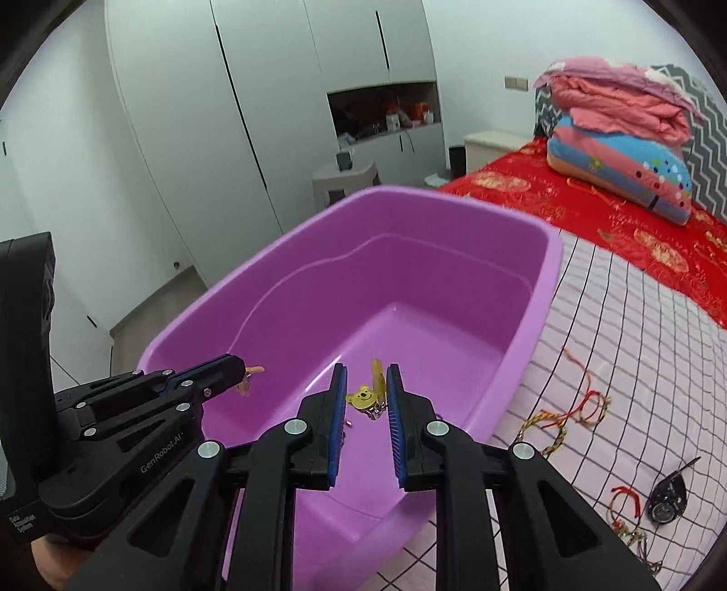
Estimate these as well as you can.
Input: Is the surface at (541, 318) further back in the scene than the small trinket near (245, 383)?
Output: no
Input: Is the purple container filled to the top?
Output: No, it is mostly empty.
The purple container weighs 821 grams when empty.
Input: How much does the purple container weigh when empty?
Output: 821 grams
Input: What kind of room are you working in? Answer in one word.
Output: Bedroom
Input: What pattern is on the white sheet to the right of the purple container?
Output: A grid of dark lines
